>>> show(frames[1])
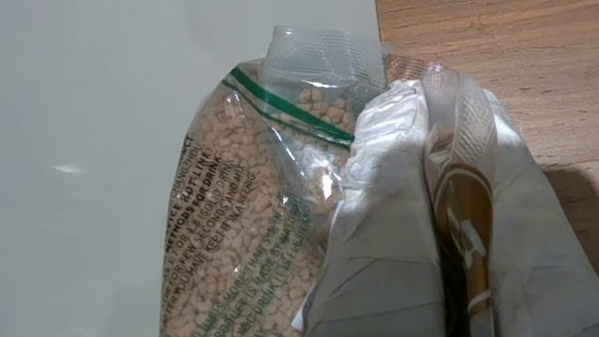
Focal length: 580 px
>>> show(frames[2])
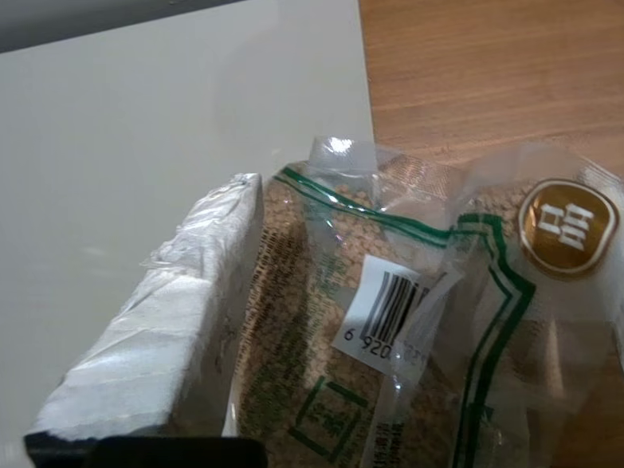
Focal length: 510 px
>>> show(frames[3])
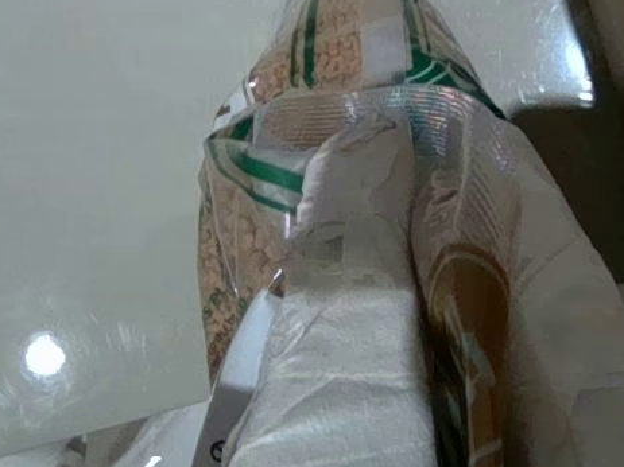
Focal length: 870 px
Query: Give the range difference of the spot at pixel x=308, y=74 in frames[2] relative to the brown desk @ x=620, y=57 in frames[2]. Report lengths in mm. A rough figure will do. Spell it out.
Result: one hundred eighty-eight millimetres
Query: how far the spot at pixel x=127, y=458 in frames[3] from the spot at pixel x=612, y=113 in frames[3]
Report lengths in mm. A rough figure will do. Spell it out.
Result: three hundred sixty-seven millimetres
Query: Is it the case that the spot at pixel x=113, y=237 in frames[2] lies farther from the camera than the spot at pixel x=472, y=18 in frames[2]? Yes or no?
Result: yes
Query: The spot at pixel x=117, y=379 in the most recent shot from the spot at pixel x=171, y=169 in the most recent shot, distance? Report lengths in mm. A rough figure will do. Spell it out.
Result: seventy-nine millimetres
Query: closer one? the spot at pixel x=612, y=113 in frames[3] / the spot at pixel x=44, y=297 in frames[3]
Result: the spot at pixel x=612, y=113 in frames[3]
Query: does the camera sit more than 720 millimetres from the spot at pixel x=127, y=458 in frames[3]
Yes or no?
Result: no
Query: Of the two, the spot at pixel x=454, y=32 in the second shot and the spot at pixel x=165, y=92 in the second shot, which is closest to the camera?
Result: the spot at pixel x=454, y=32 in the second shot
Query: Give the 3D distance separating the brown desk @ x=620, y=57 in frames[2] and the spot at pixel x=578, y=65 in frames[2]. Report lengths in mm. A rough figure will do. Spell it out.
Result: fourteen millimetres
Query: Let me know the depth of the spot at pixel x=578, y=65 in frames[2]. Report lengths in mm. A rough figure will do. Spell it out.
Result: one hundred fifty-three millimetres
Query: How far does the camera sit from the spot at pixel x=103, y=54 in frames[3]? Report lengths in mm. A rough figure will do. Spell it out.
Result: three hundred seven millimetres
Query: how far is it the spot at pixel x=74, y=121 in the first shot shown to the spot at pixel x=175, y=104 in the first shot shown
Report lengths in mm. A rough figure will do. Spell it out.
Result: fifty-one millimetres
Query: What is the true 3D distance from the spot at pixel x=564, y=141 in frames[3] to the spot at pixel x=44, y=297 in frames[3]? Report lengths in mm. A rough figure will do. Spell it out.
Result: one hundred ninety-three millimetres
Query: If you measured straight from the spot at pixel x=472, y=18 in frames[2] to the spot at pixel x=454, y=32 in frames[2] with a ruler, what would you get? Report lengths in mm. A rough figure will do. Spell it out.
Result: eight millimetres
